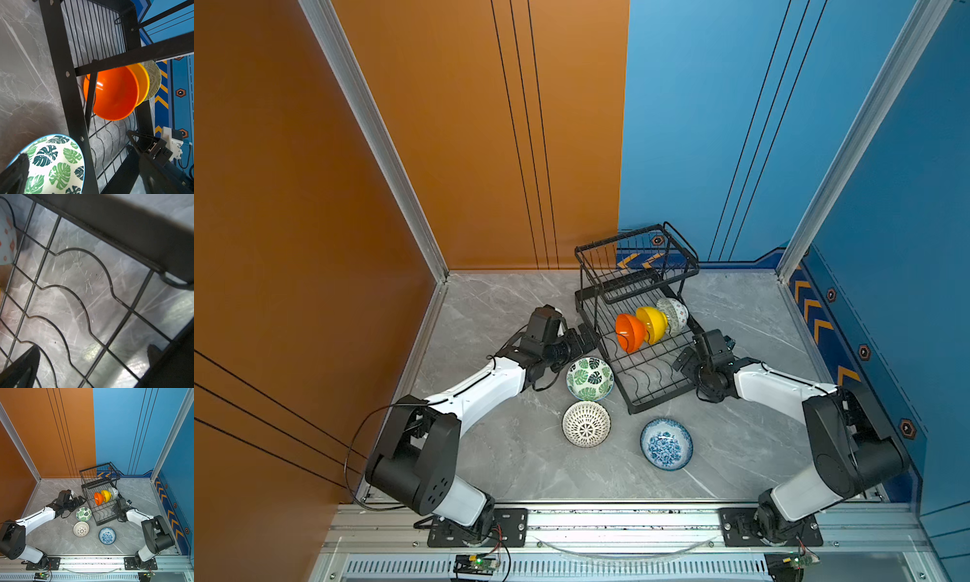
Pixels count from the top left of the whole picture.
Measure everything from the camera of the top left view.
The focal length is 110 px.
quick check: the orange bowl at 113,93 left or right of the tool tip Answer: right
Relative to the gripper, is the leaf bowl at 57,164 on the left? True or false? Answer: true
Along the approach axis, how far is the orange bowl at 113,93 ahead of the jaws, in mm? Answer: ~161 mm
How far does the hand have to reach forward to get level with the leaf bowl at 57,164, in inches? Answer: ~2.5 in
